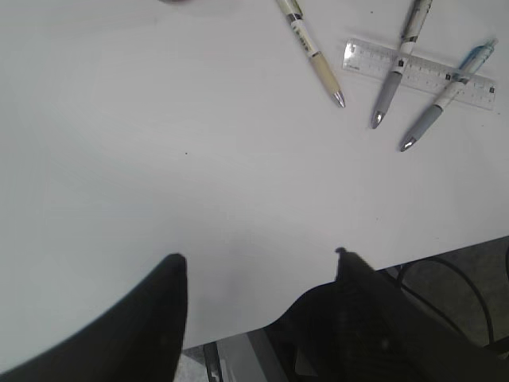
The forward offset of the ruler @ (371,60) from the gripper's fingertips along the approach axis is 0.28 meters.
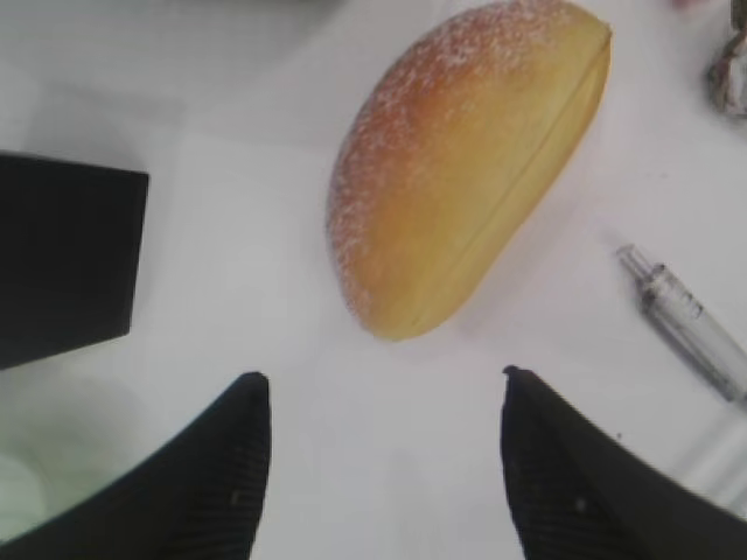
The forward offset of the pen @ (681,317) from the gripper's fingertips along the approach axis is 0.07 meters.
